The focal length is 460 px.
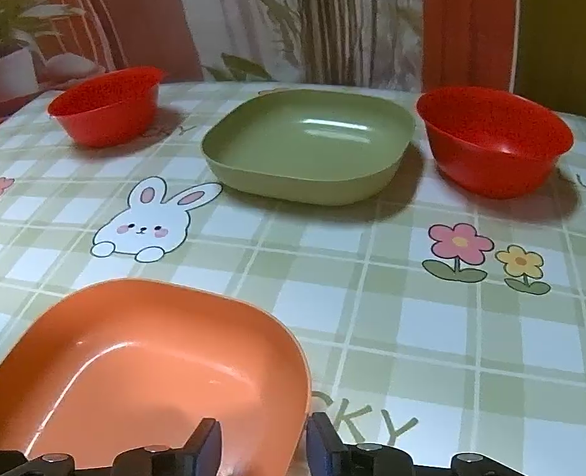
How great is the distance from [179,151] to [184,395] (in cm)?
26.0

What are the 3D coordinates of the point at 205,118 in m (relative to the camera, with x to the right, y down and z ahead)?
(-0.086, -0.123, 0.449)

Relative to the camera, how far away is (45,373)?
0.194 metres

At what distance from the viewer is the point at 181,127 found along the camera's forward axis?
17.25 inches

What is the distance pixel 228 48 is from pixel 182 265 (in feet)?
1.289

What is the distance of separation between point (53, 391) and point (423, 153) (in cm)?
31.8

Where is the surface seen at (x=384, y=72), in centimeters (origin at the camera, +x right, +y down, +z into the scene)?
(11.4, -20.8, 54.1)

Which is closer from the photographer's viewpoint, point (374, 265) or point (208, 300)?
point (208, 300)

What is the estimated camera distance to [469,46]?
18.93 inches

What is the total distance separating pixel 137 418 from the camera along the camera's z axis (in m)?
0.183

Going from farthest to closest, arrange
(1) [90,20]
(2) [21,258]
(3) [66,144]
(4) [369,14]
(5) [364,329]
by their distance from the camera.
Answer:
(1) [90,20], (4) [369,14], (3) [66,144], (2) [21,258], (5) [364,329]

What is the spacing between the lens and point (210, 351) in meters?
0.207

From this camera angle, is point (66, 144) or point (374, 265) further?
point (66, 144)

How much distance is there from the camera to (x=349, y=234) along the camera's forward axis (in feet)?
0.975

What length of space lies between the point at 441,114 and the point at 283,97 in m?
0.140

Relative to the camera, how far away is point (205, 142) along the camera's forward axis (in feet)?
1.117

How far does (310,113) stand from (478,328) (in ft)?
0.830

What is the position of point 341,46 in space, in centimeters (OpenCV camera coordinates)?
(6.2, -24.0, 53.8)

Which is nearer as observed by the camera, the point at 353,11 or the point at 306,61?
the point at 353,11

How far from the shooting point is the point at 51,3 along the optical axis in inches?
20.83

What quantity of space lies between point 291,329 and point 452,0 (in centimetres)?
42.8

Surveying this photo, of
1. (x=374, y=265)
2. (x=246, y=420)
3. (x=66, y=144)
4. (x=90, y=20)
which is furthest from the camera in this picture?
(x=90, y=20)

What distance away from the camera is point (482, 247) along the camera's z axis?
282mm
